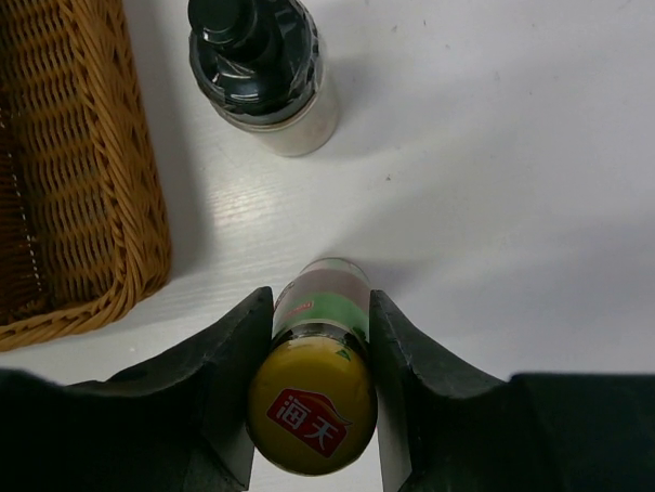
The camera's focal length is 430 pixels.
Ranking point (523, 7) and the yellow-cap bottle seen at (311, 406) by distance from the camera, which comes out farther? point (523, 7)
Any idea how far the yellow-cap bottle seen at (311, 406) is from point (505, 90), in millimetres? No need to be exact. 249
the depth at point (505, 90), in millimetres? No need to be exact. 272
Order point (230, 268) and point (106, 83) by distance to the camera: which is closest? point (106, 83)
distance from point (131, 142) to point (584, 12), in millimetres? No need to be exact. 301
